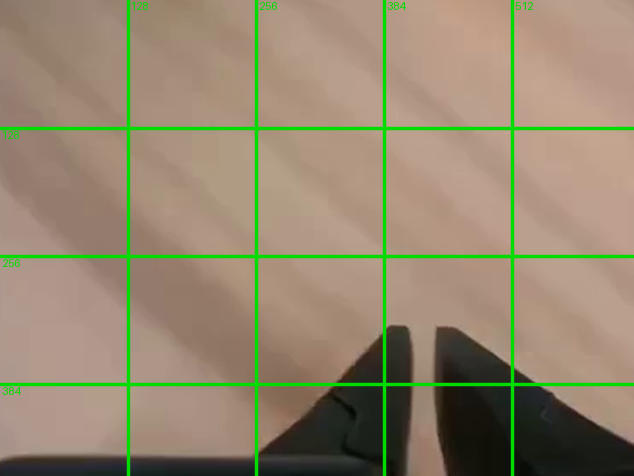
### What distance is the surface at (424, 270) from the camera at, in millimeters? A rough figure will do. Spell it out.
Two hundred twenty-five millimetres

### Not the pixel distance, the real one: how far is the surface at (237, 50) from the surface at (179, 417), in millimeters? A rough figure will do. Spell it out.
One hundred fifty-seven millimetres

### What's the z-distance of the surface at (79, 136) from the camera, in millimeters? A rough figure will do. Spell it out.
Two hundred forty-five millimetres

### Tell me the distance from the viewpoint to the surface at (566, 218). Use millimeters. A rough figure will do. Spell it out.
Two hundred twenty-seven millimetres

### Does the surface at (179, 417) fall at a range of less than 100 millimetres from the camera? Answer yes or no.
No

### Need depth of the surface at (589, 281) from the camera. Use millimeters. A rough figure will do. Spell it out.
Two hundred twenty-one millimetres

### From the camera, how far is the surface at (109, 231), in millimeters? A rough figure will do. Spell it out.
Two hundred thirty-five millimetres

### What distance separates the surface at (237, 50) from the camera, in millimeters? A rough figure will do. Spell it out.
Two hundred fifty-one millimetres

